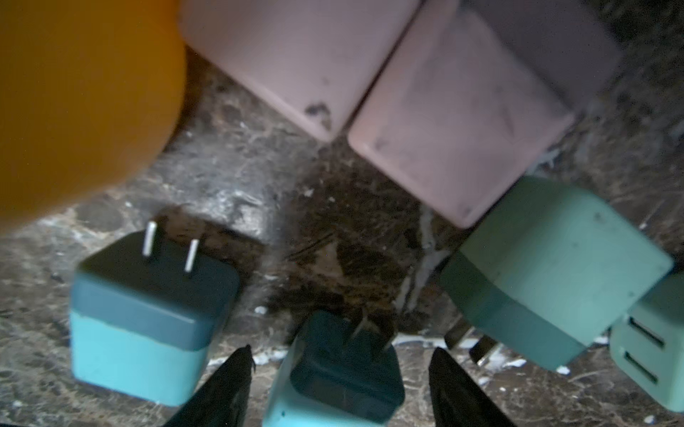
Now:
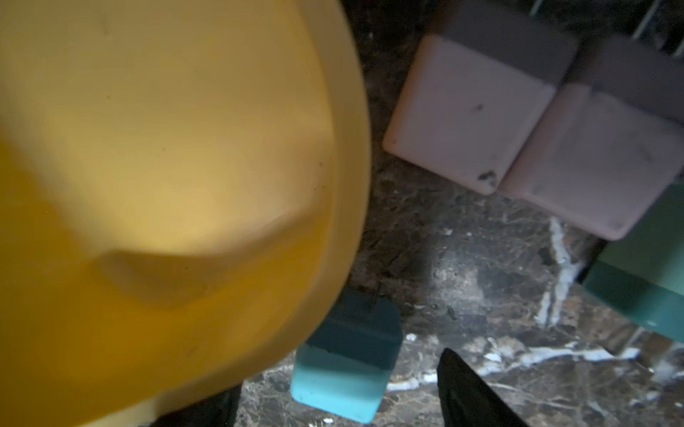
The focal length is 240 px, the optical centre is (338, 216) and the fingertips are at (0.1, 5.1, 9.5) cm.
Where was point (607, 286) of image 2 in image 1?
[455, 278]
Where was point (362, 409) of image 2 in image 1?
[166, 390]
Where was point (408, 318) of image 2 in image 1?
[257, 288]
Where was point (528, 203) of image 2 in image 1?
[371, 163]
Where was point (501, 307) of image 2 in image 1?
[360, 287]
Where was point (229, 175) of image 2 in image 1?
out of view
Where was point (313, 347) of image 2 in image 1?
[85, 318]
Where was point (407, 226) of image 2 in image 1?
[257, 175]
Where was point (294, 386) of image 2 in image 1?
[72, 362]
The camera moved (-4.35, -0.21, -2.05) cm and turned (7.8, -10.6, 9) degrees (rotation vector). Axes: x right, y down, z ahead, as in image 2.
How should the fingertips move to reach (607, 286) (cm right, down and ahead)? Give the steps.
Same point in image 1: (455, 278)
Lens distortion: small
Corrected for the turn = (455, 278) rotated by (-7.8, 10.6, -9) degrees = (536, 298)
Shift in x = 536 − 607 = -71 px
Pixels from centre = 536 − 338 = 198 px
Depth = (focal length × move right − pixels from centre × move ahead) ÷ shift = (240 × (-4.35) − 198 × (-2.05)) ÷ (-71) = (-1044 − (-405.9)) ÷ (-71) = -638.1 ÷ (-71) = 9.0 cm
Right of the camera ≈ 10.2 cm
Down from the camera ≈ 2.4 cm
Offset = (right, down, depth) − fingertips = (10.2, 2.4, 9.0) − (0.1, 5.1, 9.5) = (10.1, -2.7, -0.5) cm
Between the fingers? no
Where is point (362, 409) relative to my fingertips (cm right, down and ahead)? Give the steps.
Same point in image 1: (166, 390)
Lens distortion: small
Corrected for the turn = (166, 390) rotated by (-7.8, 10.6, -9) degrees = (241, 446)
Shift in x = 241 − 362 = -121 px
Pixels from centre = 241 − 338 = -97 px
Depth = (focal length × move right − pixels from centre × move ahead) ÷ shift = (240 × (-4.35) − (-97) × (-2.05)) ÷ (-121) = (-1044 − 198.85) ÷ (-121) = -1242.85 ÷ (-121) = 10.3 cm
Right of the camera ≈ 1.0 cm
Down from the camera ≈ 7.7 cm
Offset = (right, down, depth) − fingertips = (1.0, 7.7, 10.3) − (0.1, 5.1, 9.5) = (0.9, 2.6, 0.8) cm
Between the fingers? no
